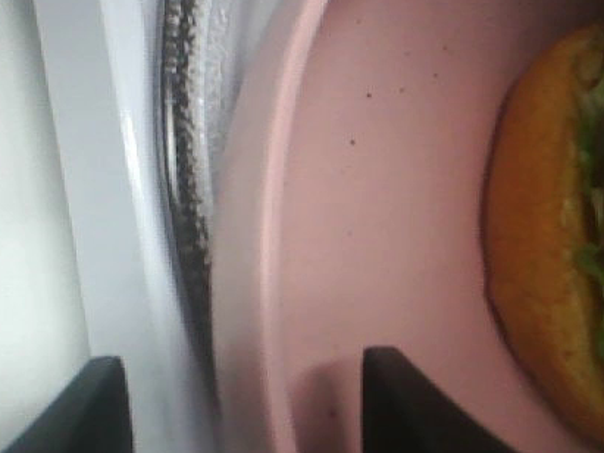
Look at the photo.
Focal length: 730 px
### Sweeping right in the camera image, does the gripper travel away from or toward the burger? Format: JSON
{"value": "toward"}

### If this photo were printed and then turned round through a full circle, which side would the round brown bun be on, right or left? Format: JSON
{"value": "right"}

